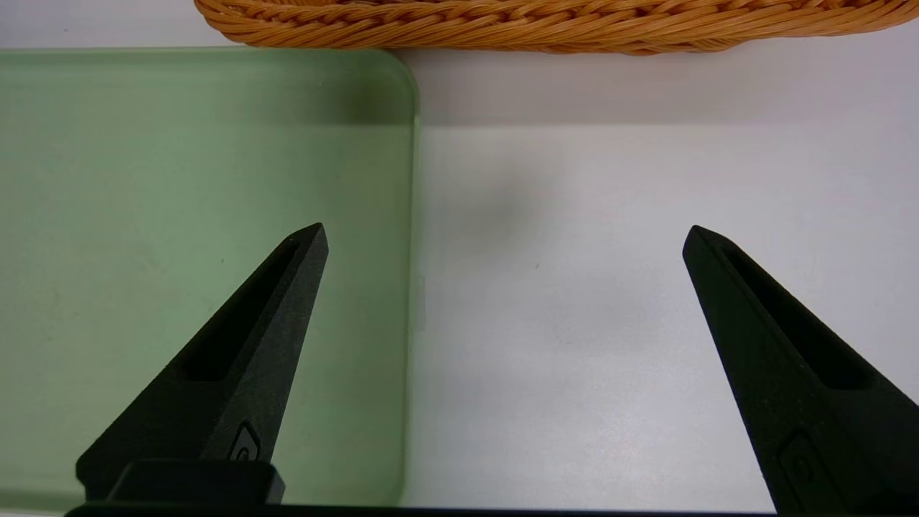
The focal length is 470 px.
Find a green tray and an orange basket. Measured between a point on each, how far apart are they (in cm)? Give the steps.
Green tray: pixel (183, 151), depth ~ 27.7 cm
Orange basket: pixel (640, 27), depth ~ 17.7 cm
Difference across the image ~ 23.6 cm
Depth difference = 27.7 - 17.7 = 10.0 cm
Total distance = sqrt(difference across the image**2 + depth difference**2) = sqrt(23.6**2 + 10.0**2) = 25.6 cm
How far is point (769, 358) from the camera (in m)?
0.082
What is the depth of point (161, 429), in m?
0.064
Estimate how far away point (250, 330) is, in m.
0.087
